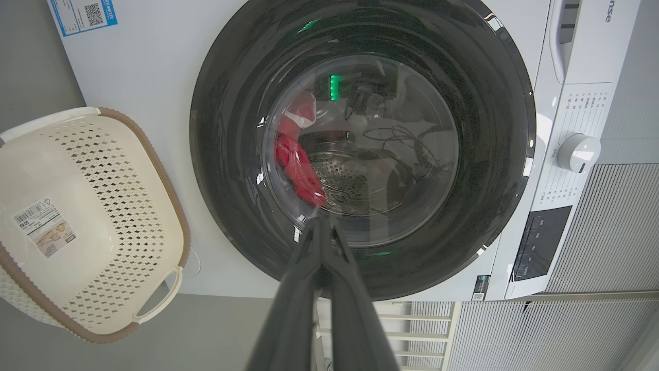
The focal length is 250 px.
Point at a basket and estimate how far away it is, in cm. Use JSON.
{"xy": [94, 233], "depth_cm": 41.1}
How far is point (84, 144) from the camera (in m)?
0.369
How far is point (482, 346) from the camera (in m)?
1.609
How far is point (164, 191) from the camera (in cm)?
42.4
